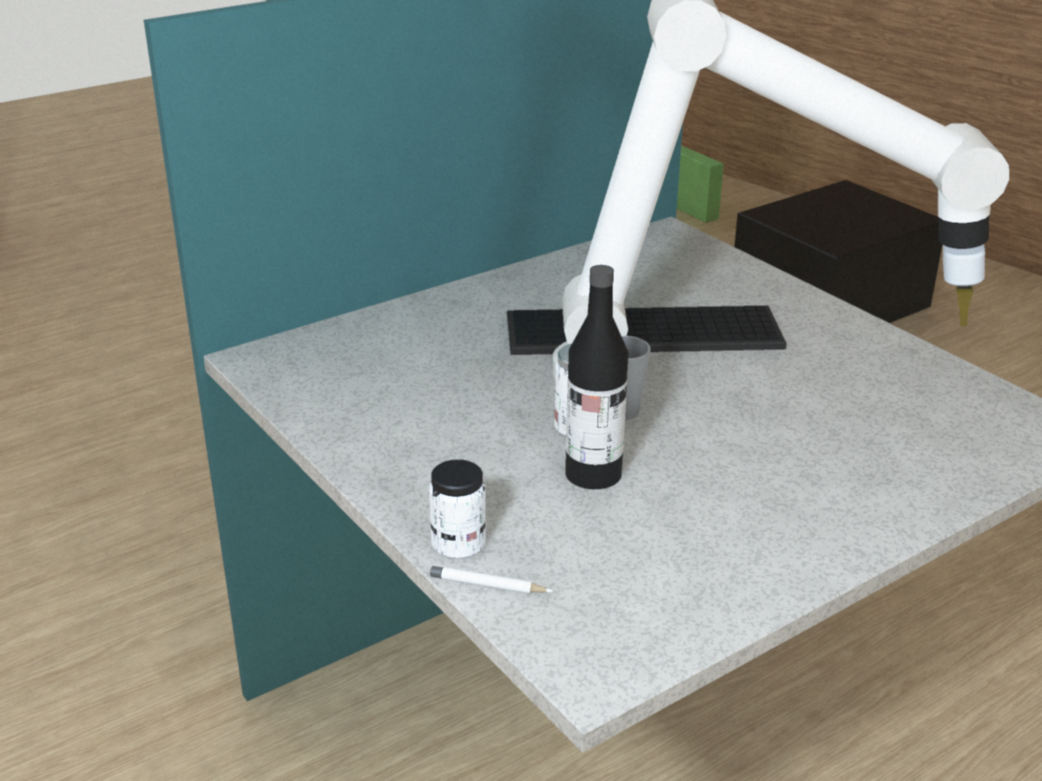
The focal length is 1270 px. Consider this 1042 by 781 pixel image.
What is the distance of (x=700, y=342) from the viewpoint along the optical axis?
1986 mm

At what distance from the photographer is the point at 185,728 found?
7.484 feet

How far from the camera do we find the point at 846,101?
1.682 metres

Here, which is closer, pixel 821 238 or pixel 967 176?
pixel 967 176

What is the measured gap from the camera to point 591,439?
1.628 metres

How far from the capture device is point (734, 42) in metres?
1.637

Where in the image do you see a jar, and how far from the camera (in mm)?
(458, 508), 1497 mm

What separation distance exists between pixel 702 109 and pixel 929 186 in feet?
2.990

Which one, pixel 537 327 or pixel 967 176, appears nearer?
pixel 967 176

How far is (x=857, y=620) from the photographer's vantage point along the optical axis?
2.541 meters

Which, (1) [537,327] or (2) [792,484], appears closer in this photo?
(2) [792,484]

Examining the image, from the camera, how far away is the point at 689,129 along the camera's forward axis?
466.8 centimetres

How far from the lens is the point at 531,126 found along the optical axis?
2157 mm

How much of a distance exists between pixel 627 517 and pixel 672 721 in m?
0.827

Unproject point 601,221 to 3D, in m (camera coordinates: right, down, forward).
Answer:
(0.113, -0.238, 1.785)

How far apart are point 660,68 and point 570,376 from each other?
0.423 m

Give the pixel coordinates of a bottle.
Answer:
[596, 391]

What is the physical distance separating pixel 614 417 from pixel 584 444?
0.176 feet

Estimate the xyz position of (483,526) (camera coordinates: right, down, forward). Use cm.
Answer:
(-4.6, 16.5, 153.6)
